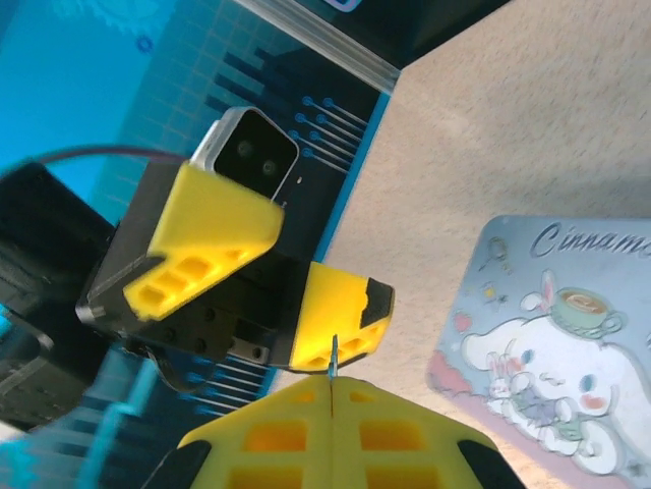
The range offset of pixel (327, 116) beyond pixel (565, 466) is 62.0 centimeters.
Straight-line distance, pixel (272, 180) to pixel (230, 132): 3.5 centimeters.
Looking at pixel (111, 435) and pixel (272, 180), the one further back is pixel (111, 435).
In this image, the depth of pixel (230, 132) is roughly 20.7 centimeters.
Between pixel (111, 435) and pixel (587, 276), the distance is 78.4 centimeters.
